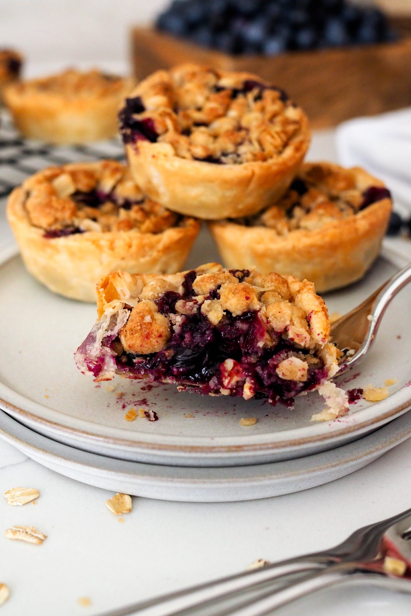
Give me the depth of the mini blueberry pie at (214, 335). (in cm) Round it.
Somewhere near 29 cm.
The mini blueberry pie at (214, 335) length (cm)? Round it.
It measures roughly 7 cm.
